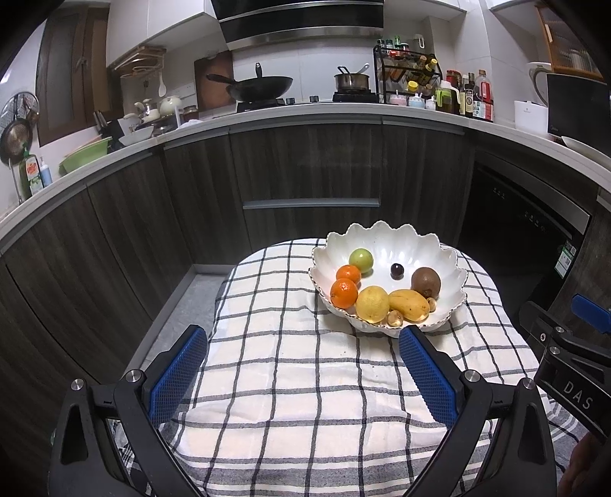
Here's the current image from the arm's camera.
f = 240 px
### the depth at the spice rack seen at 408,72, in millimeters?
around 857 mm

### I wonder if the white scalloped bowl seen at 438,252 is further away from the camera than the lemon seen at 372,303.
yes

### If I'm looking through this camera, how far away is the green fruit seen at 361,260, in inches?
around 17.3 in

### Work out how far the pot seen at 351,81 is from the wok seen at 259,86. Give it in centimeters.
around 41.6 cm

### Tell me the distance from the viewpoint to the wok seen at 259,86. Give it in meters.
around 0.827 m

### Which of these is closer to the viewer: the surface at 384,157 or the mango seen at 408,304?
the mango seen at 408,304

